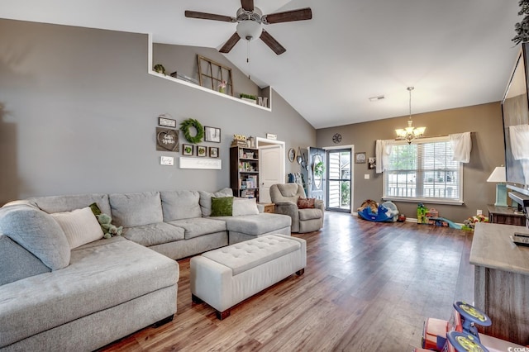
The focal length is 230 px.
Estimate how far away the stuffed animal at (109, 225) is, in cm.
270.1
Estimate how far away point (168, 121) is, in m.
3.986
